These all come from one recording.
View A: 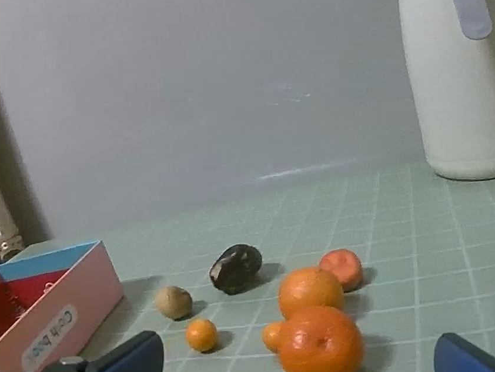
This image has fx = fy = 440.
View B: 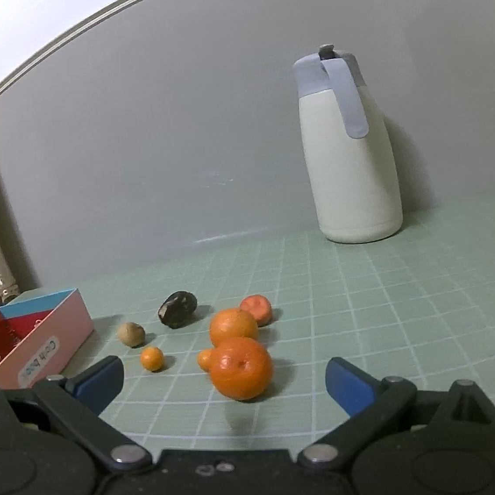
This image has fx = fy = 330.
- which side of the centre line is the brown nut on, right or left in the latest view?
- left
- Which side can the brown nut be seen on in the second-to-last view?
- left
